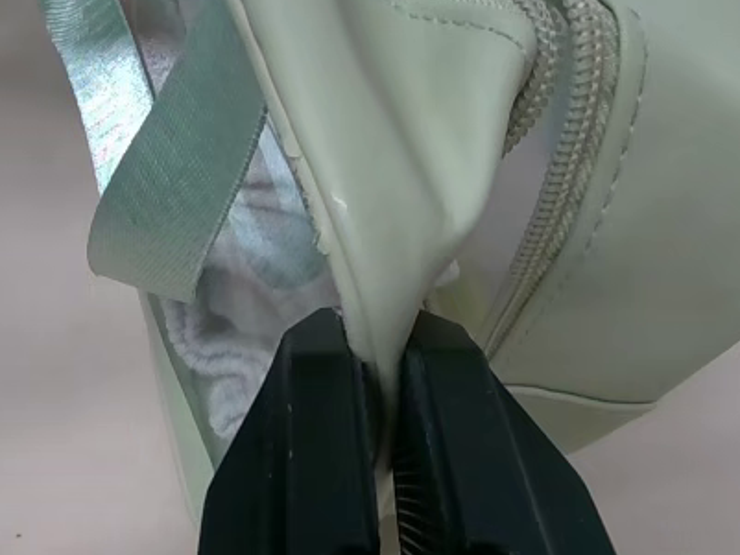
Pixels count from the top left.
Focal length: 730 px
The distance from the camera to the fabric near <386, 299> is 0.077 metres.
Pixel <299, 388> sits 0.074 metres from the camera.
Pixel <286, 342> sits 0.081 metres from the camera.
